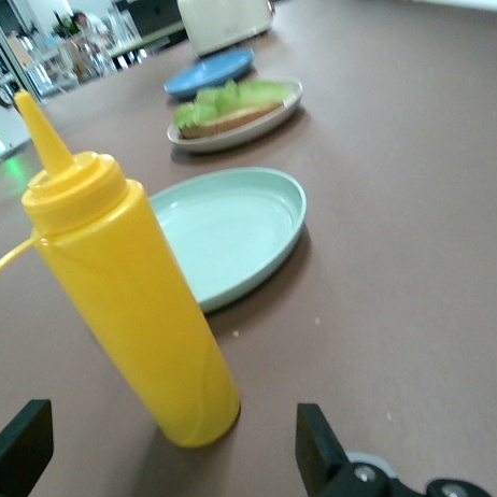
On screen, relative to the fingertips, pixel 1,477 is lower.
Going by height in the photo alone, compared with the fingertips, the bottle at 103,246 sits higher.
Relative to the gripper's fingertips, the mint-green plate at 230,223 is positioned 1.4 inches to the right, 2.7 inches up and 8.7 inches forward.
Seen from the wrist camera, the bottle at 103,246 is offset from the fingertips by 1.0 inches to the left.
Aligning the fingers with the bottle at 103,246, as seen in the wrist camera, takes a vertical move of 2.6 inches up.
